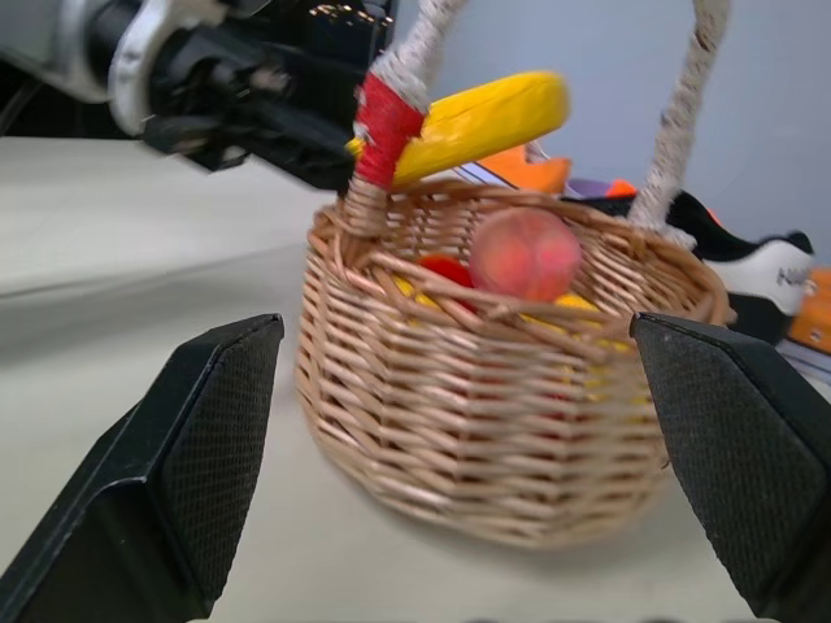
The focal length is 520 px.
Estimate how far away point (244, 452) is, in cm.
7.9
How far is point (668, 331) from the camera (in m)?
0.091
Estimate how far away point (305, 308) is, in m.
0.221
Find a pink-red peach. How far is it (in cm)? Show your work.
Pixel: (523, 256)
Edges: (471, 241), (579, 265)
Span in the image = sqrt((579 - 471)^2 + (265 - 241)^2) = 111 px
Physical span ≈ 6.0 cm
Distance = focal length * physical span / span in the image = 520 * 6.0 / 111 = 28.1 cm
